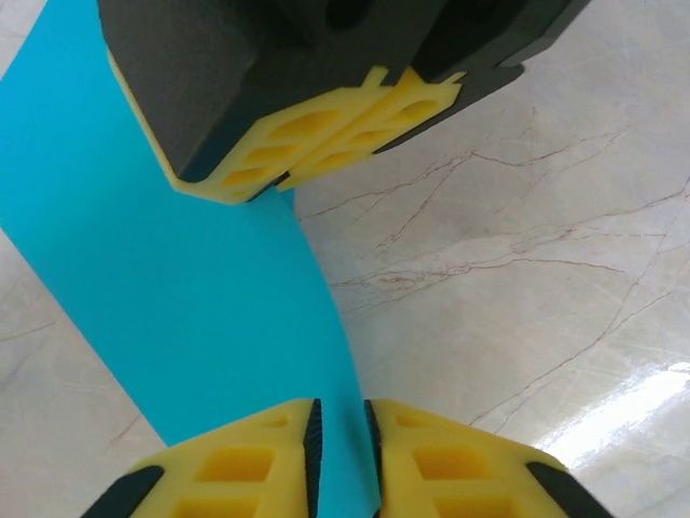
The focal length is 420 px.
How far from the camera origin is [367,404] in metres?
0.09

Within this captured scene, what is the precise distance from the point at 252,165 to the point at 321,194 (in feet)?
0.23

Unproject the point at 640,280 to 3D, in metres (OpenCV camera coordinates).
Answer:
(0.091, 0.006, 0.127)

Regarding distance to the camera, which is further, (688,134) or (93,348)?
(93,348)

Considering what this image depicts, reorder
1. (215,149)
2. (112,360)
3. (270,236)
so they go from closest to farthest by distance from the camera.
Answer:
1. (215,149)
2. (270,236)
3. (112,360)

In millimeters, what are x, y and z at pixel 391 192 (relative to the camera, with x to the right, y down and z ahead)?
(18, -23, 142)

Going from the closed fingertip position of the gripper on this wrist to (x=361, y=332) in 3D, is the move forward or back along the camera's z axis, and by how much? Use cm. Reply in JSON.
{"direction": "forward", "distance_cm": 4.6}

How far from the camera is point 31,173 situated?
15.4cm

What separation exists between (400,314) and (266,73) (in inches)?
4.01

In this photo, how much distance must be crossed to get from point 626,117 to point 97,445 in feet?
0.69

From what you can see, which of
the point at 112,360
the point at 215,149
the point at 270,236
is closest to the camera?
the point at 215,149

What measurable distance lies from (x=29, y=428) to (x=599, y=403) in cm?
19.6

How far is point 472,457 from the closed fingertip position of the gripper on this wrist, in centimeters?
3.3

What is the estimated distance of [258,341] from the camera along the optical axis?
0.13 meters

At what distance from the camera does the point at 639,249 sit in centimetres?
12.8

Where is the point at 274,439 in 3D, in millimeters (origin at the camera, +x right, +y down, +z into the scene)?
(-11, 30, 70)

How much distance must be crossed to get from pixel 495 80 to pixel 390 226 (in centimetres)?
6.8

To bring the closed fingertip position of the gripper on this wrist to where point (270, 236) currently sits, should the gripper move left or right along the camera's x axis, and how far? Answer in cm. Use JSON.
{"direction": "left", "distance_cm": 2.1}

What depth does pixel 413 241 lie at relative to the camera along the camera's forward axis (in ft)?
0.46

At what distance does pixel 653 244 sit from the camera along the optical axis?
0.13 meters

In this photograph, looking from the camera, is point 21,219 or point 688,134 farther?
point 21,219

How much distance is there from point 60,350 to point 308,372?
9.9 centimetres

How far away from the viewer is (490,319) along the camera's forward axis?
133 millimetres

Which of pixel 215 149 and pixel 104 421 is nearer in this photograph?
pixel 215 149

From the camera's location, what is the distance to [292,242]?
0.12 meters

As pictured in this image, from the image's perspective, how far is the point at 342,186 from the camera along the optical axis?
0.474 ft

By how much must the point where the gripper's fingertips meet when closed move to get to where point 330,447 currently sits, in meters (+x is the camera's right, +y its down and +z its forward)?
(-0.003, 0.020, 0.031)
